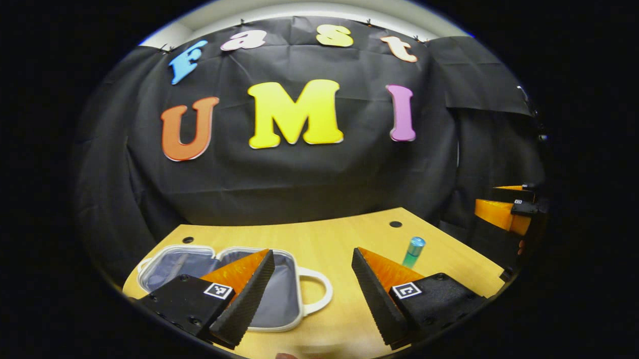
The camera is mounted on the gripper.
1. From the camera's viewpoint, is pixel <369, 295> closer in than pixel <363, 302>? True or false?
true
2. Which of pixel <425, 156> or pixel <357, 88> is the shorter distance from the camera?
Pixel <357, 88> is the nearer one.
3. Distance of pixel <190, 243> from the lens?
Somewhere near 0.394 meters.
4. Find the distance between pixel <366, 116> and pixel <443, 214>.
Best guess: 0.692 meters.
5. Distance from camera to pixel <443, 214>: does it exceed 0.4 meters? True or false?
true
6. Compute the depth of pixel <366, 116> in camera coordinates.
0.566 meters, roughly.
